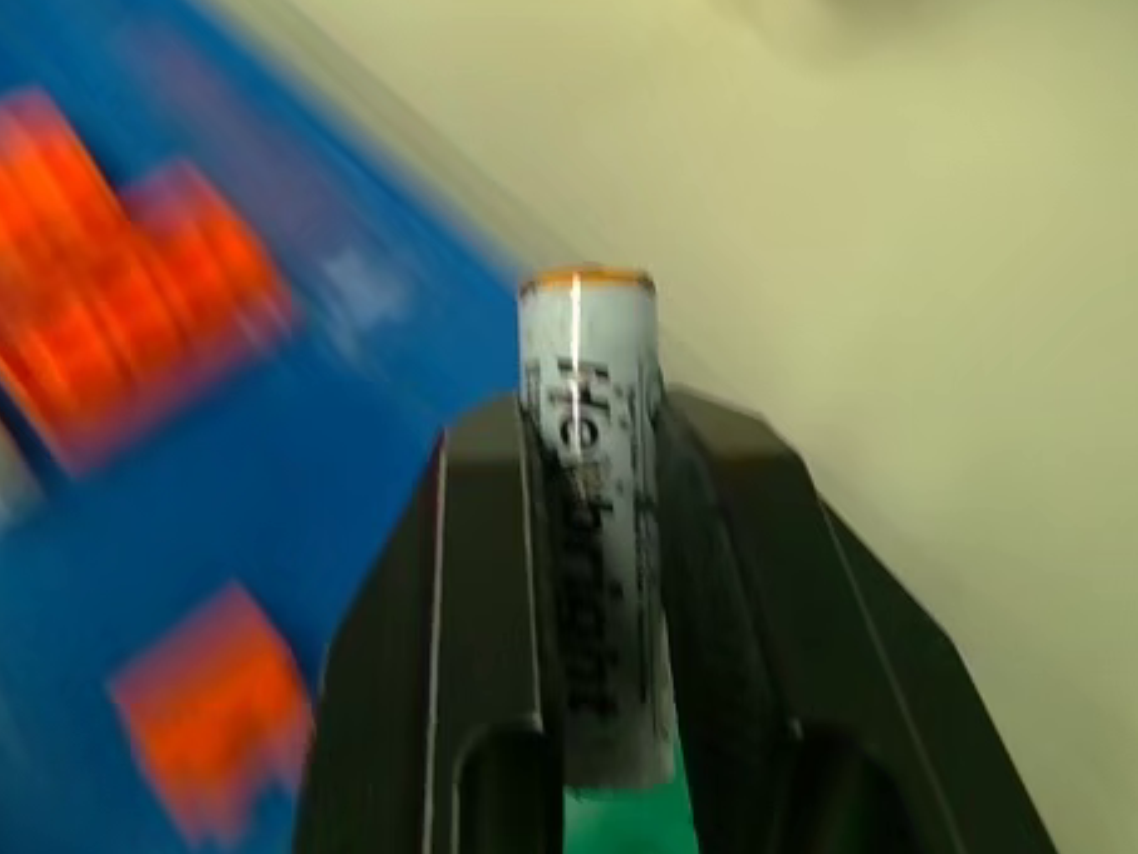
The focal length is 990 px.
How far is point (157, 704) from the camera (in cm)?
19.1
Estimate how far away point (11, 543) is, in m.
0.20
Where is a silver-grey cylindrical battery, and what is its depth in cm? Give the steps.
Position in the image: (591, 521)
Edges: (585, 269), (607, 791)
Apparent size = sqrt((607 - 585)^2 + (791 - 269)^2) = 522 px
True size ≈ 4.6 cm
Depth = focal length * true size / apparent size = 990 * 4.6 / 522 = 8.7 cm
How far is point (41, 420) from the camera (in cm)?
21.1
